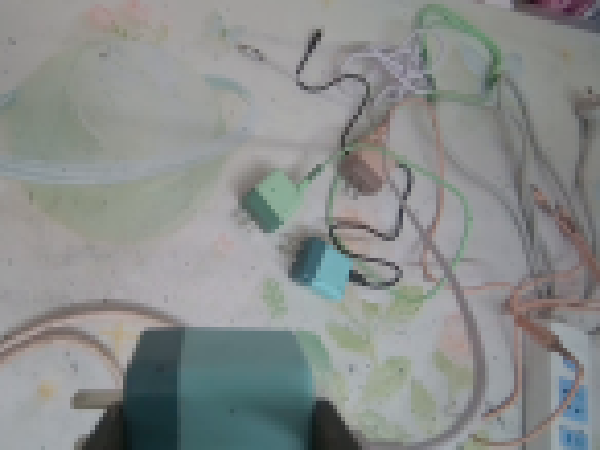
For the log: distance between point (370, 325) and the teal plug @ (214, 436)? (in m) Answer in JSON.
{"value_m": 0.329}
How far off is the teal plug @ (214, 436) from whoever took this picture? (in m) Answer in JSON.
{"value_m": 0.081}
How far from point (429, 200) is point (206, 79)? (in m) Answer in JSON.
{"value_m": 0.276}
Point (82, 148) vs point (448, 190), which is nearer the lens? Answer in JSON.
{"value": "point (82, 148)"}
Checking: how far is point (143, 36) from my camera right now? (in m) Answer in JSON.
{"value_m": 0.356}
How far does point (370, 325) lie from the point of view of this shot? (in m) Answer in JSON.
{"value_m": 0.395}
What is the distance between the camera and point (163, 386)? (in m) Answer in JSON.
{"value_m": 0.079}
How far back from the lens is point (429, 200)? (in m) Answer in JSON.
{"value_m": 0.463}
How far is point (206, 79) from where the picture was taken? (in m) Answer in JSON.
{"value_m": 0.376}
